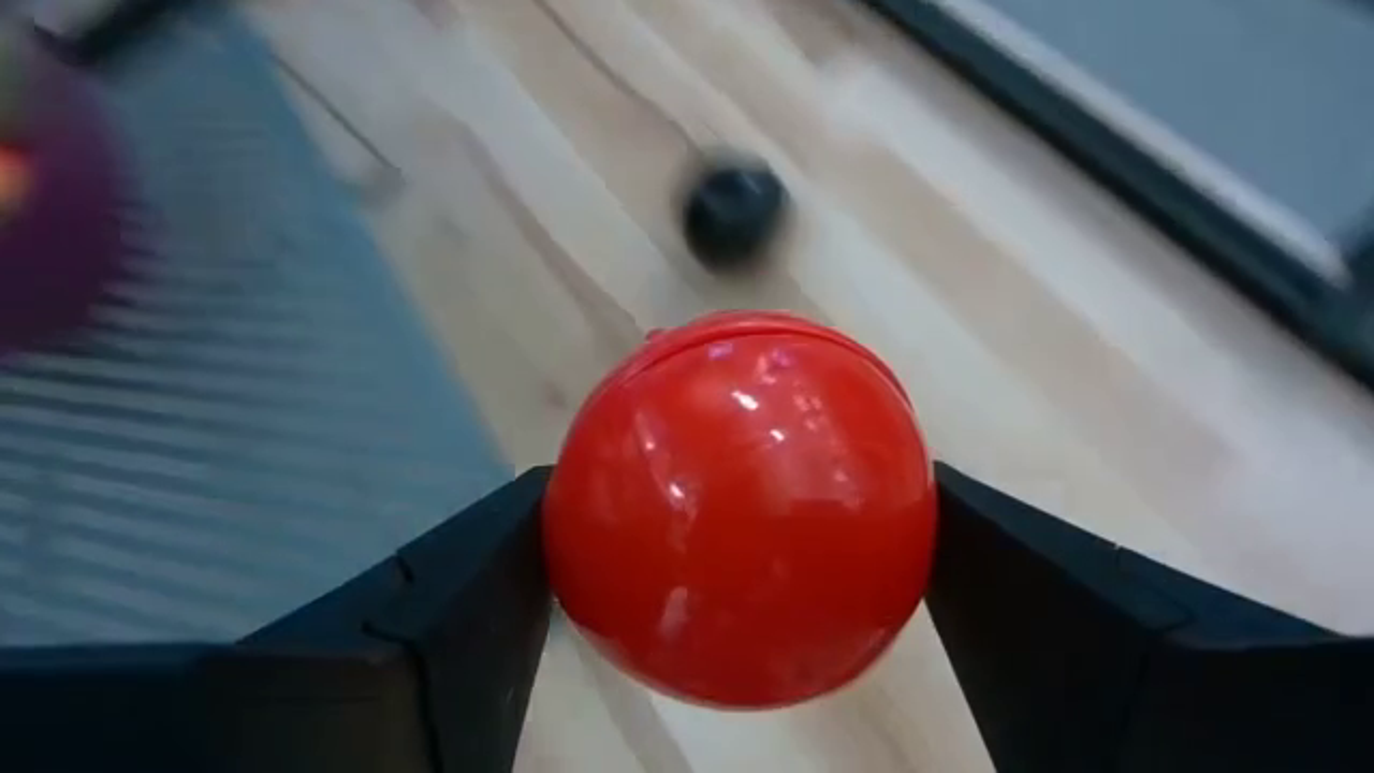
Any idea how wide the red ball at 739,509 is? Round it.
5 cm
